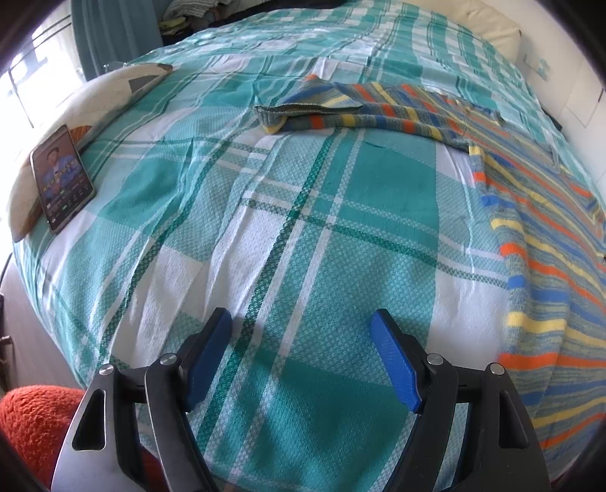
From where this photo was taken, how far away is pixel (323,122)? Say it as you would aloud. seven inches
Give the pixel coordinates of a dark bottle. dark bottle not visible
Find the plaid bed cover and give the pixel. (303,227)
